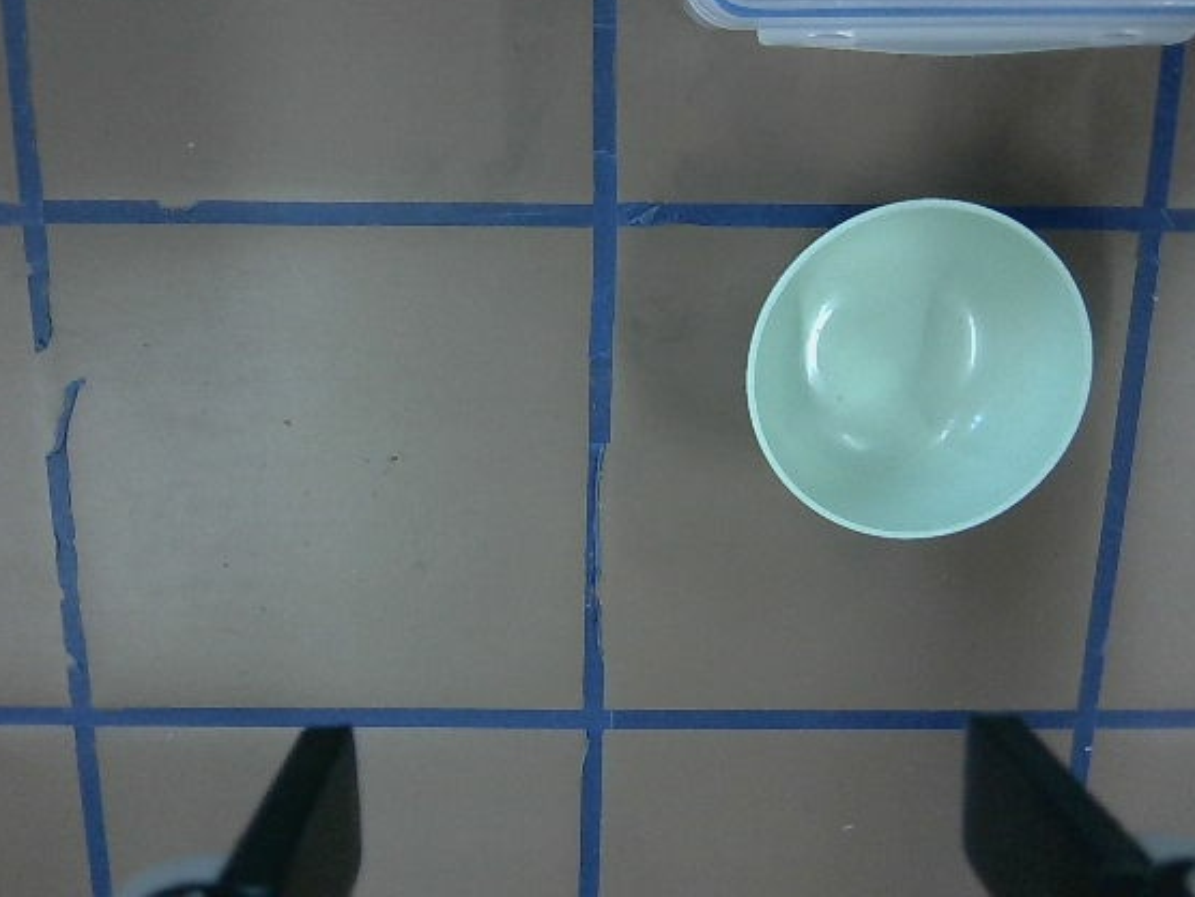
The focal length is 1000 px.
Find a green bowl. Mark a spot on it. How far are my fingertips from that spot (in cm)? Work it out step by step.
Where the fingertips would meet: at (654, 741), depth ≈ 16.0 cm
Green bowl: at (923, 347), depth ≈ 44.1 cm
Ahead = object depth − fingertip depth = 44.1 − 16.0 = 28.1 cm
Right of the fingertips ≈ 13.9 cm
Down from the fingertips ≈ -7.2 cm
Total distance = √(ahead² + right² + down²) = √(28.1² + 13.9² + (-7.2)²) = 32.2 cm
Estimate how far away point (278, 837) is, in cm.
11.4
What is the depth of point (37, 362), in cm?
44.3
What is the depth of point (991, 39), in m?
0.39
